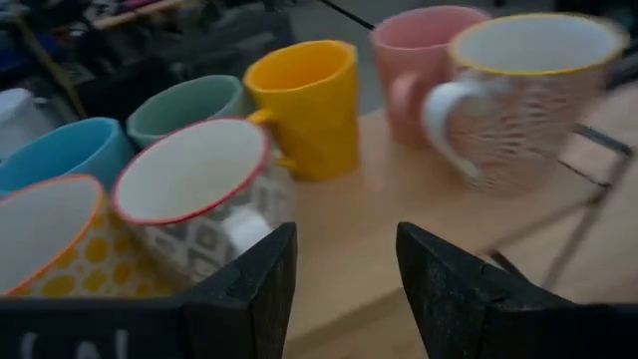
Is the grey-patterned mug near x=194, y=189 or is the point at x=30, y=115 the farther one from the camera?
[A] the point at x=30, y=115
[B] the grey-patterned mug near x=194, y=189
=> [A] the point at x=30, y=115
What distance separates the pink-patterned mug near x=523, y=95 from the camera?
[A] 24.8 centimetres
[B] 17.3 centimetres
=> [B] 17.3 centimetres
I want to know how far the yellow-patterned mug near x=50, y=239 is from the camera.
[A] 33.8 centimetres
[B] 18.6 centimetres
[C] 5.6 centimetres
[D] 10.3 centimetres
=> [B] 18.6 centimetres
